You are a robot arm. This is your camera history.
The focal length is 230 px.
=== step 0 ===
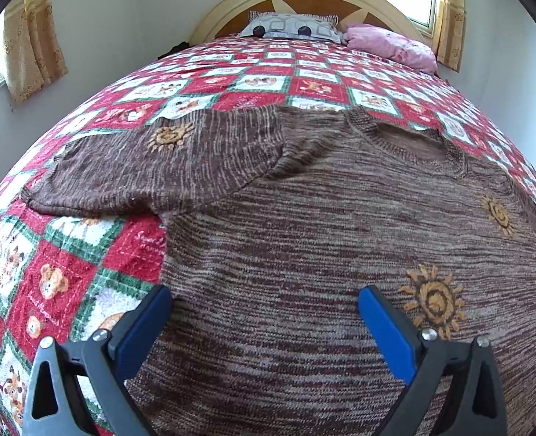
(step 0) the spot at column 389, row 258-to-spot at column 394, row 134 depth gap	104 millimeters
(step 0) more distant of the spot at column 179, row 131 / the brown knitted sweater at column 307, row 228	The spot at column 179, row 131
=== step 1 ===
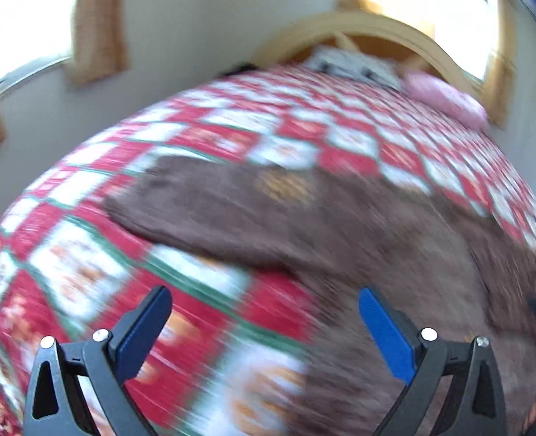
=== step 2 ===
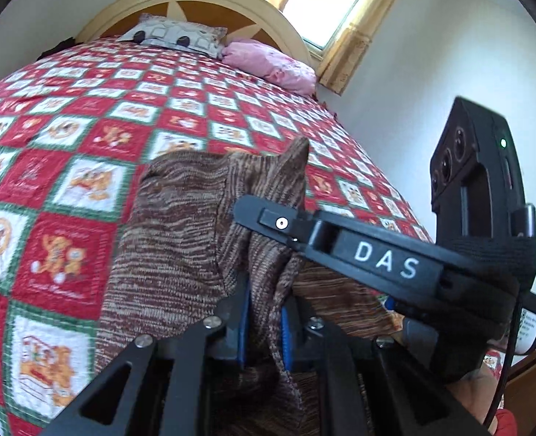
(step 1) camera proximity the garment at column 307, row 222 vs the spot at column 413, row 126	The garment at column 307, row 222
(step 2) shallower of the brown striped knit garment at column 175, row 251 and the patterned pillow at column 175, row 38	The brown striped knit garment
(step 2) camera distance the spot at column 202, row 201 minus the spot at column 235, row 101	-407 millimeters
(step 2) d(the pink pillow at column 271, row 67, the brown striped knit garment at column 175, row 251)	1217 millimeters
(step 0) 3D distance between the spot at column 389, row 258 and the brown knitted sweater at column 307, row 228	54 millimeters
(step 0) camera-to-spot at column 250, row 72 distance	347 millimeters
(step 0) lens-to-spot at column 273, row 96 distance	271 millimeters
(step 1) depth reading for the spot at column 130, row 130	381 millimeters
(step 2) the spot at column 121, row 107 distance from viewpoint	293 millimeters
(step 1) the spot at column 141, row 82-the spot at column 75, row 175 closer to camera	The spot at column 75, row 175
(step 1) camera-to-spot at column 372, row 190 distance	242 millimeters
